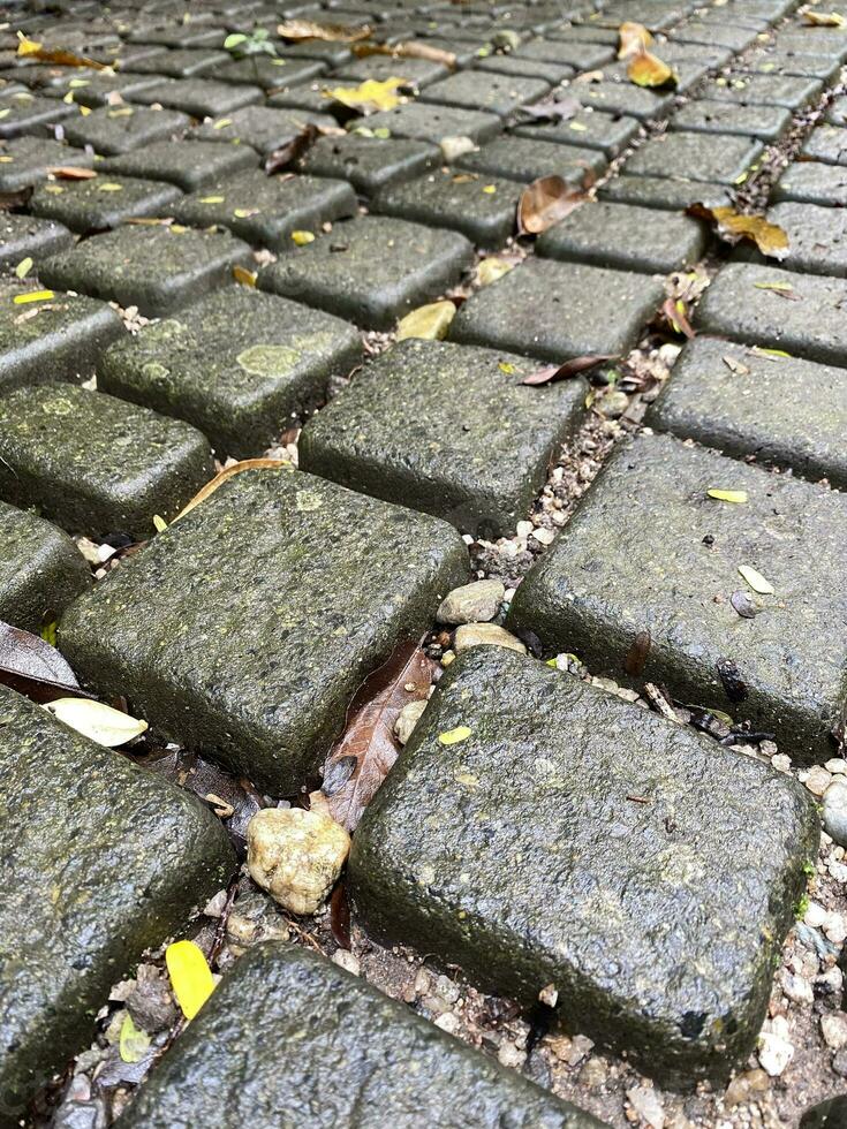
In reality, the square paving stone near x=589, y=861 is 0.10 meters wide.
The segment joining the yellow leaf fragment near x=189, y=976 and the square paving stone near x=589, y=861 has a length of 0.09 meters.
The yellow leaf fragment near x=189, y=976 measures 0.01 meters across.
